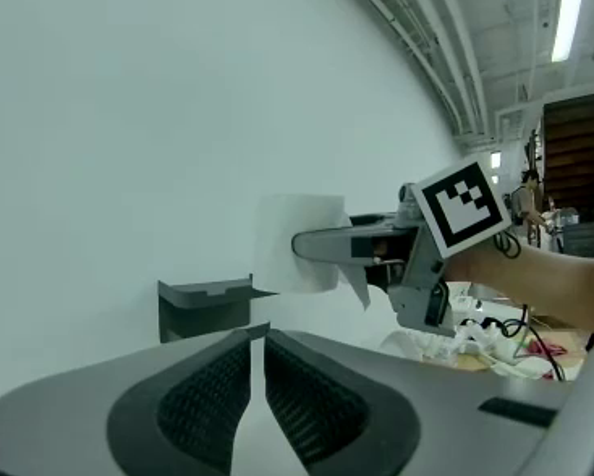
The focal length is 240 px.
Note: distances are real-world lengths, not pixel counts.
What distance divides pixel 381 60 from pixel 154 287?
4.928 ft

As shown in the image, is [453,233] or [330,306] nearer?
[453,233]

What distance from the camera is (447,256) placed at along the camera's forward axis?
0.621 ft

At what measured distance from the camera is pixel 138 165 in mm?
299

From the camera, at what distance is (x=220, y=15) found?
0.40m

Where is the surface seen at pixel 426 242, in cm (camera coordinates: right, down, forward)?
(10.9, 0.5, 20.0)

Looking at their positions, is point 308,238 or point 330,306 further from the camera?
point 330,306

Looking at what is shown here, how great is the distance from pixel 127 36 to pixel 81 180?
26.1cm

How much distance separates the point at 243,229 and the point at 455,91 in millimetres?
2988

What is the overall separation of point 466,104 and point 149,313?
3.38 meters

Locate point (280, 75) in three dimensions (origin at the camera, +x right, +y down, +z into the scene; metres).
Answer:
(-0.029, -0.407, 0.534)

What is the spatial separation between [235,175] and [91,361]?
0.38 meters

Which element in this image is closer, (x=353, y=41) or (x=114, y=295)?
(x=114, y=295)

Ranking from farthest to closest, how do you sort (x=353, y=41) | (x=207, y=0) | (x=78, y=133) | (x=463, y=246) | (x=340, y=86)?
(x=353, y=41) > (x=340, y=86) > (x=207, y=0) > (x=78, y=133) > (x=463, y=246)

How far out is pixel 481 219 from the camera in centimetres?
17.8

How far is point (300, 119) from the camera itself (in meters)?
0.58

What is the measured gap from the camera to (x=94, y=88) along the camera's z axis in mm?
237

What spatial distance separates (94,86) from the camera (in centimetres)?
23.7

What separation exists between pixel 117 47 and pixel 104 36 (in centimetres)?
3.0

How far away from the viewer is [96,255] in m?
0.26

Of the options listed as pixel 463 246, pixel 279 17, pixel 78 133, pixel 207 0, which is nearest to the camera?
pixel 463 246

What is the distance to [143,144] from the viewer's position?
302mm

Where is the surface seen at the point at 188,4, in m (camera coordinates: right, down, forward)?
(-0.206, -0.481, 0.336)
